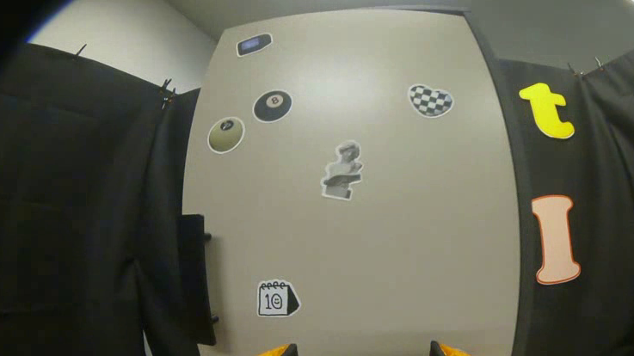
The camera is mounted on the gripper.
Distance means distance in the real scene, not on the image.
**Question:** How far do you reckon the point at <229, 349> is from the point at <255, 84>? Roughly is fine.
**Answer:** Around 335 millimeters

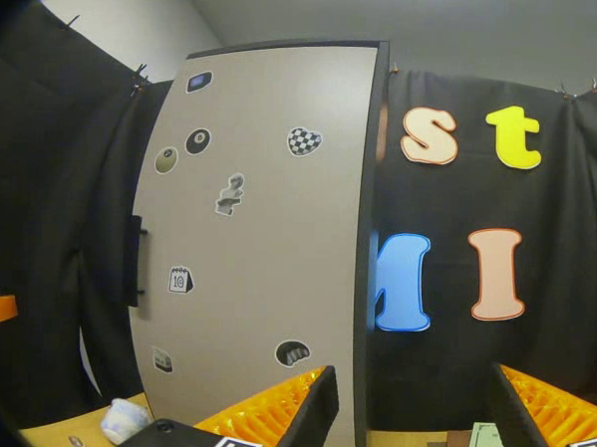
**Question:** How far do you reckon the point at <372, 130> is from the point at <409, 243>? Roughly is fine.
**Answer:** Around 512 millimeters

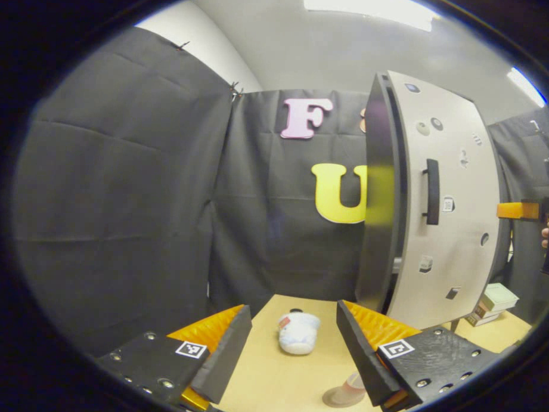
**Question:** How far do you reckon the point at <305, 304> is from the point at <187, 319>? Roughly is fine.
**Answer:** Around 599 millimeters

